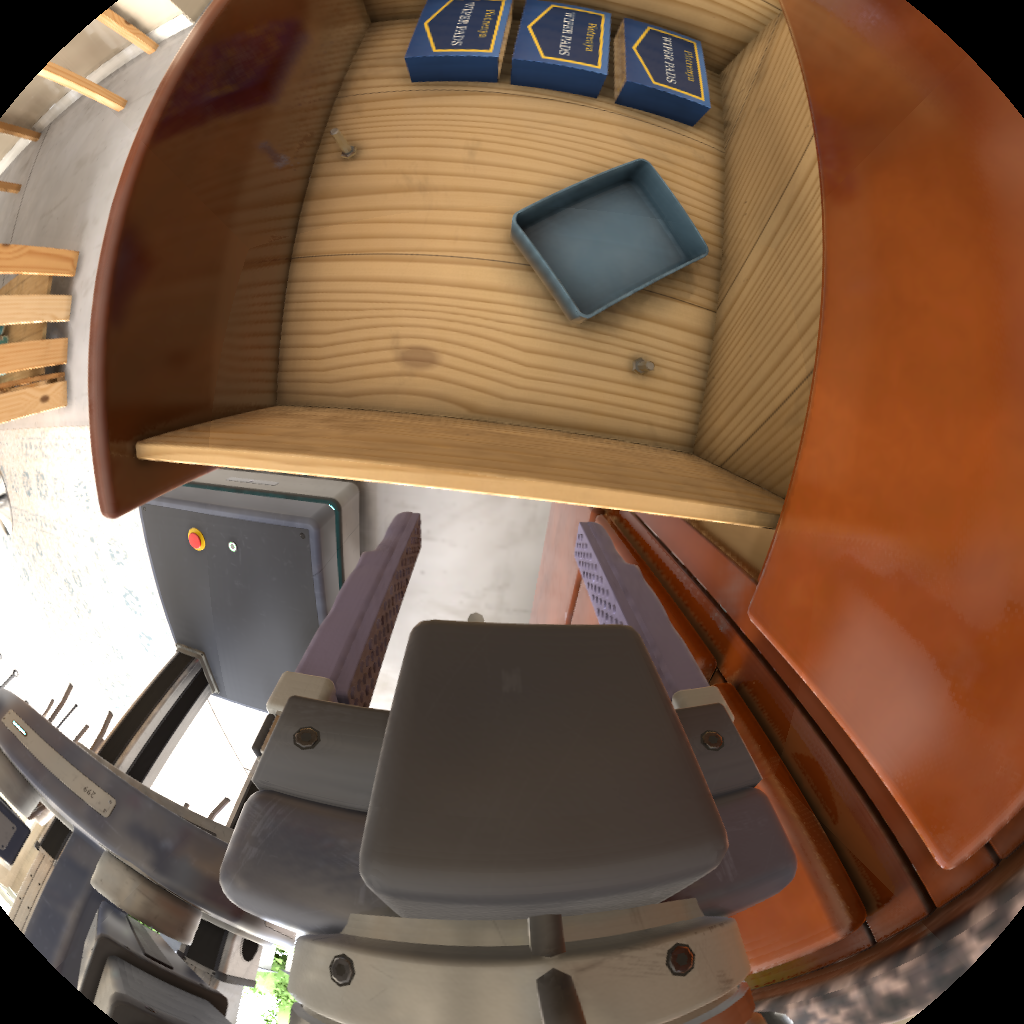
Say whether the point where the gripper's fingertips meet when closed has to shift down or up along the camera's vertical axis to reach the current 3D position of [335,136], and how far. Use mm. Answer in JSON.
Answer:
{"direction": "up", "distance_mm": 382}

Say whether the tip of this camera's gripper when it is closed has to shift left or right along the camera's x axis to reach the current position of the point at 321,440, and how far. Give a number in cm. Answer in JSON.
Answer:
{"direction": "left", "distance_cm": 11.1}

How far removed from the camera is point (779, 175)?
7.98 inches

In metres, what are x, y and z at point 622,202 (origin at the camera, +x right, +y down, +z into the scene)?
(0.116, -0.324, 0.306)

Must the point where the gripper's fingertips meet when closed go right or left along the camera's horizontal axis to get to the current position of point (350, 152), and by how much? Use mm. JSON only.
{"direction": "left", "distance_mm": 168}

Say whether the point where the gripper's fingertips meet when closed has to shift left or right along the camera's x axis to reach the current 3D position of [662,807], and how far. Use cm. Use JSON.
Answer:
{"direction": "right", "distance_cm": 1.8}

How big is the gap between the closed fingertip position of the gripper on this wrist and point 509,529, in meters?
0.724

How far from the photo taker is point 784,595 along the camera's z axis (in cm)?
14.5

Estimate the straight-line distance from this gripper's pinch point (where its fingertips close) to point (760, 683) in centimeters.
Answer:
16.8

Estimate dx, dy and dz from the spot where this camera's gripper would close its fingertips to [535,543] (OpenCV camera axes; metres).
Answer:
(0.060, 0.064, 0.739)

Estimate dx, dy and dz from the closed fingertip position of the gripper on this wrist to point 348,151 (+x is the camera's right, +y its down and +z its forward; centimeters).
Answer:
(-16.9, -39.5, 9.4)

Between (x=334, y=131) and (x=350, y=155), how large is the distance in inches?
1.86

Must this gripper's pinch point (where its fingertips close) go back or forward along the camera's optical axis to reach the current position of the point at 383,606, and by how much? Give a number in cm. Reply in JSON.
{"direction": "back", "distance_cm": 6.5}

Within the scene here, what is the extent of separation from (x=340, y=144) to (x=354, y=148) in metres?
0.025

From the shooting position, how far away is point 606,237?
0.321 meters

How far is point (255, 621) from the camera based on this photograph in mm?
655

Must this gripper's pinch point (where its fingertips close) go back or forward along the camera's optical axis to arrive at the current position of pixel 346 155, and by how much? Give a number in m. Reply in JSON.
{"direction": "forward", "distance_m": 0.098}

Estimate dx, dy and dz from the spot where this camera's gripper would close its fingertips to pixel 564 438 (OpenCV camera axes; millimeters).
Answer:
(53, -77, 180)

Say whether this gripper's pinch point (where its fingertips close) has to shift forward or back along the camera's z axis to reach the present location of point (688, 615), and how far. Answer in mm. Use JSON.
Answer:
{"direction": "forward", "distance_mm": 96}
